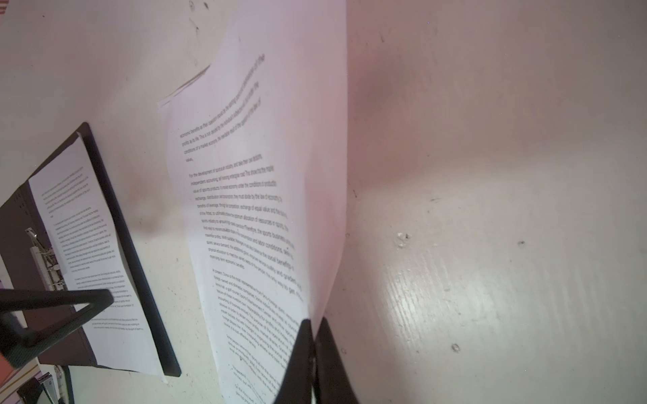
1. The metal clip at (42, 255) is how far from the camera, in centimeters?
Roughly 35.6 cm
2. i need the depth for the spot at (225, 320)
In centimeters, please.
Roughly 22.3 cm
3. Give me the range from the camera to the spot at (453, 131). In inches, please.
Roughly 4.7 in
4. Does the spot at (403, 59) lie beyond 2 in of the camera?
Yes
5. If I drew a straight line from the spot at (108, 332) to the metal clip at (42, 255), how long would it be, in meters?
Roughly 0.160 m
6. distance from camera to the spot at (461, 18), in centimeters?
Roughly 11.0 cm
